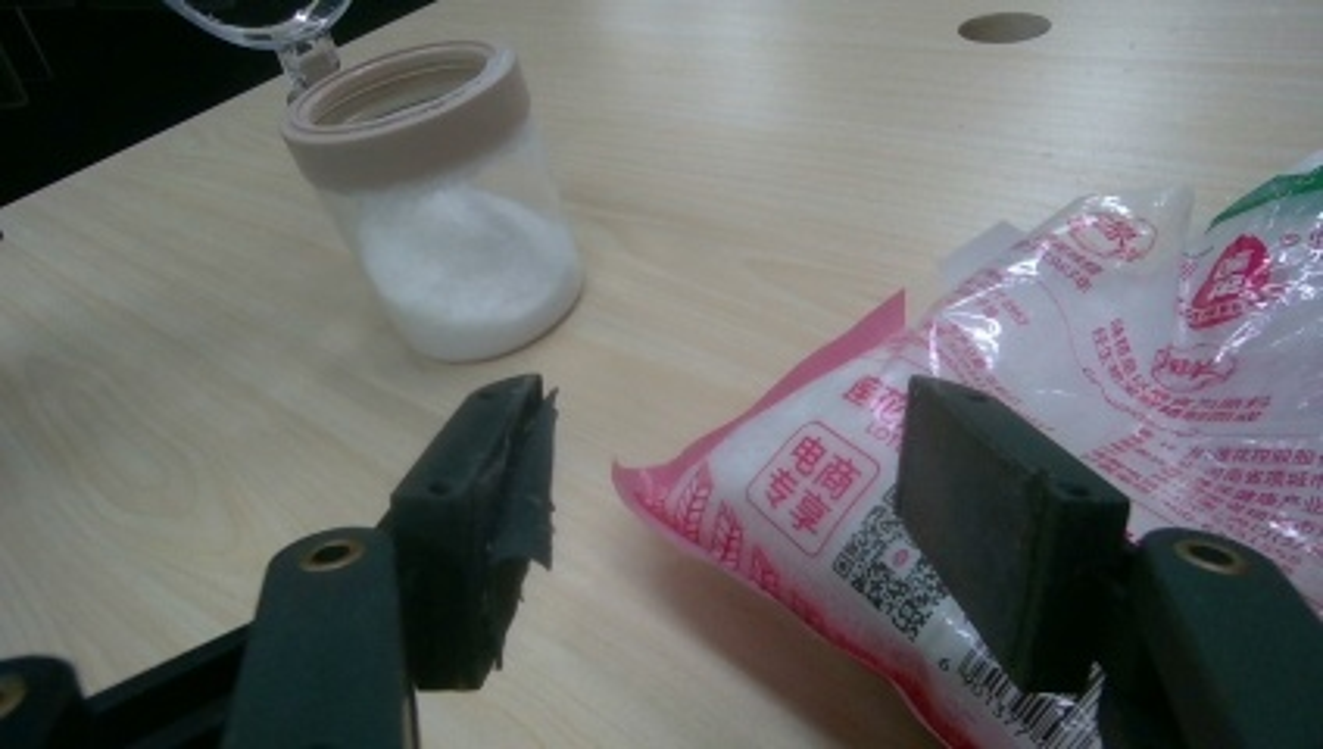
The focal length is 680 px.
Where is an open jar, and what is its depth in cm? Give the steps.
Location: (438, 201)
Opposite edges: (320, 192), (516, 55)
Size in the image = √((516 - 320)² + (192 - 55)²) = 239 px
Physical size ≈ 7.5 cm
Depth = focal length · physical size / size in the image = 680 · 7.5 / 239 = 21.3 cm
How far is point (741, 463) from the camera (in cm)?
15.5
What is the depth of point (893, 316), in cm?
18.2
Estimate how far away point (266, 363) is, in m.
0.279
